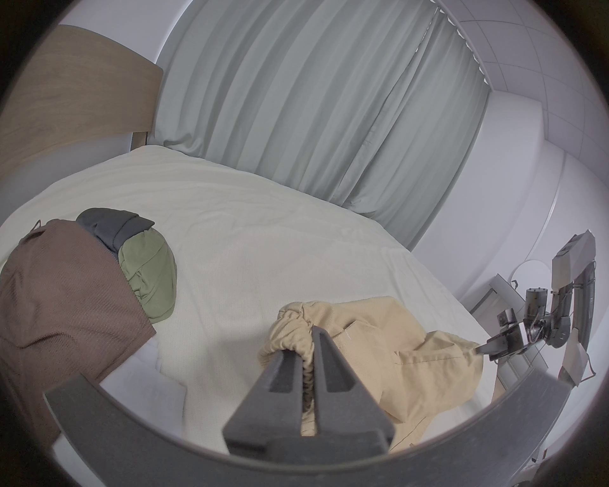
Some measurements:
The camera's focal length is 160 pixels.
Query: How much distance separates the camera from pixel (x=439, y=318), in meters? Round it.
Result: 0.45
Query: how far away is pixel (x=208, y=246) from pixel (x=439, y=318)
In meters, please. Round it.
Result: 0.74
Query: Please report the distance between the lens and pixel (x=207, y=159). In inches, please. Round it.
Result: 35
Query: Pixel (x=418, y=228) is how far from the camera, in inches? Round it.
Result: 69
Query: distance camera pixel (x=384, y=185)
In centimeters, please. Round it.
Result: 132
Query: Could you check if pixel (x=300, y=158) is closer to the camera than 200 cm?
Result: Yes
